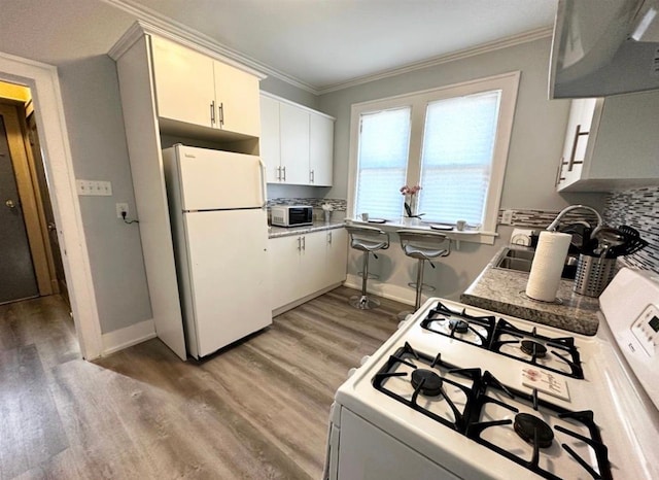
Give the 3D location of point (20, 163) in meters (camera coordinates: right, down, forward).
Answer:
(-3.48, -0.86, 2.84)

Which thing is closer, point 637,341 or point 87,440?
point 637,341

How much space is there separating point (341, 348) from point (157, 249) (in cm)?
173

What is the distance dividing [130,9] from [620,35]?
287 cm

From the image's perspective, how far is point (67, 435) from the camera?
141 cm

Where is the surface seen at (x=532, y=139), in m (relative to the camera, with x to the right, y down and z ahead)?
(1.88, -0.93, 2.34)

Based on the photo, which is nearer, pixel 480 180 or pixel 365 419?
pixel 365 419

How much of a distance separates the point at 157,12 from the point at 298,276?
260 cm

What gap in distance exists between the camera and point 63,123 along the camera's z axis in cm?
176

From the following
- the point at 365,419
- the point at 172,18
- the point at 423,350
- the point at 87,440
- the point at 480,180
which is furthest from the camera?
the point at 480,180

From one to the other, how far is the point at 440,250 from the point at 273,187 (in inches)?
84.8

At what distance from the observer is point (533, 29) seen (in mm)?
2158

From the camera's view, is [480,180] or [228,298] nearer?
[228,298]

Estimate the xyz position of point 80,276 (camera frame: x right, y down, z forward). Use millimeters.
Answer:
(-1886, 277, 1919)

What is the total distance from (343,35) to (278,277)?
238 centimetres

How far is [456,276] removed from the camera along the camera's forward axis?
2852 mm

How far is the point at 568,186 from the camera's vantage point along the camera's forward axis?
5.32ft

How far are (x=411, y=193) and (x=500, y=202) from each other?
0.89 metres

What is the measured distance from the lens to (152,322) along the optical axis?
2340mm

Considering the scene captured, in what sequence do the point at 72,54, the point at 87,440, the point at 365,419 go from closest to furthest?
the point at 365,419 < the point at 87,440 < the point at 72,54

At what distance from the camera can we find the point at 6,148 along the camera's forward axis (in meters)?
2.76

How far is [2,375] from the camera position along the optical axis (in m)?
1.81

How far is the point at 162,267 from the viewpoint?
2.01 m
